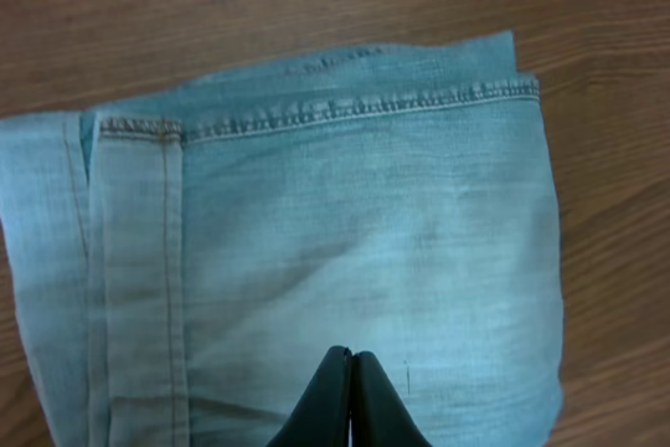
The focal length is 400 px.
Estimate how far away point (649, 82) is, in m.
0.30
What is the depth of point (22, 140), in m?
0.17
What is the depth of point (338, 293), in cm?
19.2
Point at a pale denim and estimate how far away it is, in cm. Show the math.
Location: (290, 209)
Edges: (14, 281), (558, 236)
Span in the image = sqrt((558 - 14)^2 + (281 - 236)^2) = 546 px
Real span: about 26.7 cm
Depth = focal length * real span / span in the image = 400 * 26.7 / 546 = 19.6 cm
